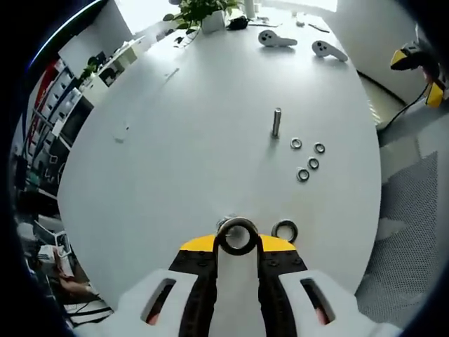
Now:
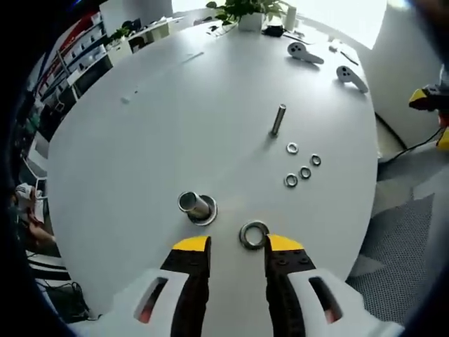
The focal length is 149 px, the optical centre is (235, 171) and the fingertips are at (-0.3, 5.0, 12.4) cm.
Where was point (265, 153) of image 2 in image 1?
[272, 156]
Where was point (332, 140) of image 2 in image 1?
[329, 123]
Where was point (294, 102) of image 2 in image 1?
[281, 92]
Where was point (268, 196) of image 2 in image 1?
[286, 196]
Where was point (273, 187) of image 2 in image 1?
[288, 186]
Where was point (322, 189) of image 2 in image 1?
[332, 175]
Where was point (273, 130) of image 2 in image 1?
[273, 132]
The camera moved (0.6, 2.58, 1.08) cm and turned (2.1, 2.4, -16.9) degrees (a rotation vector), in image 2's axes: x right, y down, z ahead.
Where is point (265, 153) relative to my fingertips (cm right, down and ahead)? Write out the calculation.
In image 1: (272, 156)
Lens distortion: small
Corrected for the turn = (272, 156) rotated by (-2.1, -2.4, 16.9) degrees = (267, 172)
Parallax in y = 172 - 153 = 19 px
Pixels from centre = 172 - 171 = 1 px
Depth = (focal length * move down - pixels from centre * move ahead) / parallax = (149 * 2.58 - 1 * 1.08) / 19 = (384.42 - 1.08) / 19 = 383.34 / 19 = 20.2 cm
Right of the camera = (x - centre x) * depth / focal length = (265 - 235) * 20.2 / 149 = 4.1 cm
Down from the camera = (y - centre y) * depth / focal length = (153 - 171) * 20.2 / 149 = -2.4 cm
Offset = (right, down, depth) - fingertips = (4.1, -2.4, 20.2) - (-0.3, 5.0, 12.4) = (4.4, -7.4, 7.8) cm
Between the fingers? no
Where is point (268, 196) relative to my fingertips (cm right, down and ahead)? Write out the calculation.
In image 1: (286, 196)
Lens distortion: small
Corrected for the turn = (286, 196) rotated by (-2.1, -2.4, 16.9) degrees = (269, 214)
Parallax in y = 214 - 196 = 18 px
Pixels from centre = 214 - 171 = 43 px
Depth = (focal length * move down - pixels from centre * move ahead) / parallax = (149 * 2.58 - 43 * 1.08) / 18 = (384.42 - 46.44) / 18 = 337.98 / 18 = 18.8 cm
Right of the camera ~ 4.2 cm
Down from the camera ~ 3.3 cm
Offset = (right, down, depth) - fingertips = (4.2, 3.3, 18.8) - (-0.3, 5.0, 12.4) = (4.5, -1.7, 6.4) cm
Between the fingers? no
